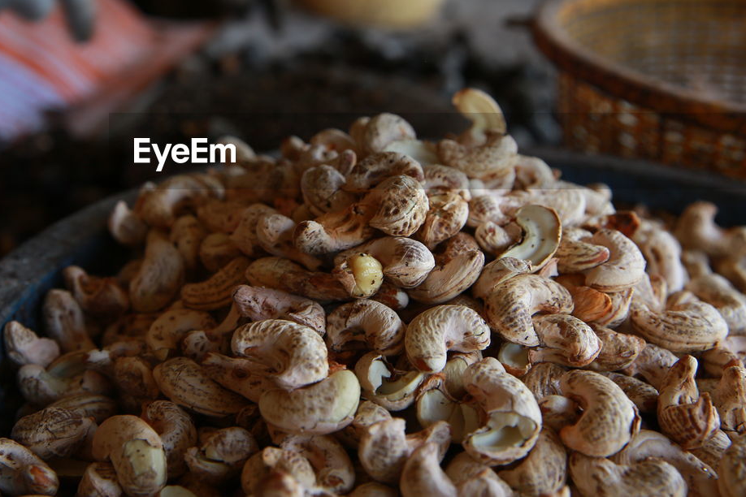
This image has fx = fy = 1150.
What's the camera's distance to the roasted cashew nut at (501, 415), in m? about 0.33 meters
